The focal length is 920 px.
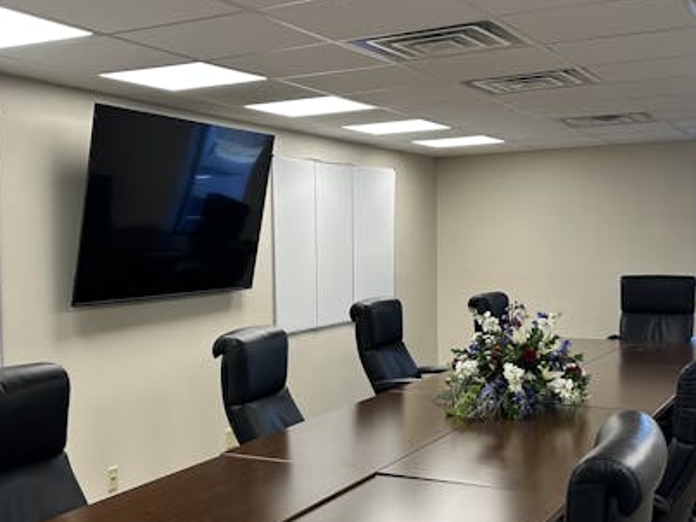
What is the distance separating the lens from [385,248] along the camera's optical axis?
8137 millimetres

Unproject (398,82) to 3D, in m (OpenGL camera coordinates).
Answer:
(0.25, 0.93, -4.86)

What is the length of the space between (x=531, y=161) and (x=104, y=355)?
521cm

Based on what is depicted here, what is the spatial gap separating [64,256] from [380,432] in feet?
6.53

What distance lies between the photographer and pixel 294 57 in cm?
417

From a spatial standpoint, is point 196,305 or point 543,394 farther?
point 196,305

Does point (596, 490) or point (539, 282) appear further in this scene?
point (539, 282)

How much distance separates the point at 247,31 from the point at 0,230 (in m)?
1.63

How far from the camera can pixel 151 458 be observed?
209 inches

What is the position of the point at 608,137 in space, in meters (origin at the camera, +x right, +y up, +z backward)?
(2.16, 1.03, -7.94)

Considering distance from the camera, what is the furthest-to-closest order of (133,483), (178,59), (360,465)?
(133,483) > (178,59) > (360,465)

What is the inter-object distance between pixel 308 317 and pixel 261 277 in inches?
27.4

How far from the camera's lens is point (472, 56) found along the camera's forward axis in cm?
425

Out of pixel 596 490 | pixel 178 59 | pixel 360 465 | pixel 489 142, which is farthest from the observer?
pixel 489 142

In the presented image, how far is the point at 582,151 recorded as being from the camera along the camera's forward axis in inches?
344

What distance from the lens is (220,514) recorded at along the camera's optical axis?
2634 millimetres

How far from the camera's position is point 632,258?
28.1 feet

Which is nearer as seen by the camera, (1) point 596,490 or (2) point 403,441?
(1) point 596,490

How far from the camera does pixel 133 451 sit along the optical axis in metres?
5.17

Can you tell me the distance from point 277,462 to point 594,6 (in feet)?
6.61

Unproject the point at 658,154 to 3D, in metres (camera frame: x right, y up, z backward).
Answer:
(2.73, 0.93, -8.44)

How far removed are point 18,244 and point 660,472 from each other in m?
3.38

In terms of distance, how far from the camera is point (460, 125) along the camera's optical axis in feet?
22.2
